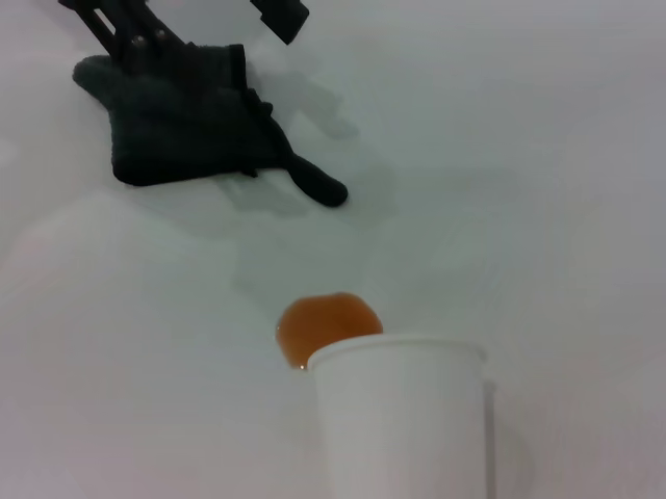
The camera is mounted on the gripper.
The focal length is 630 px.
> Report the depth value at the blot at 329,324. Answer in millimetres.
The blot at 329,324 sits about 302 millimetres away.
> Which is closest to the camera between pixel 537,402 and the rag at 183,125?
Should be pixel 537,402.
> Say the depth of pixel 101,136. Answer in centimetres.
About 36.5 centimetres.
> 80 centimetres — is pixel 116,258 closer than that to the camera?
Yes
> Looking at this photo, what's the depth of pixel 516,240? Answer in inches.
Around 13.0 inches.
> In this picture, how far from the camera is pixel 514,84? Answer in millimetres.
Depth: 387 millimetres.
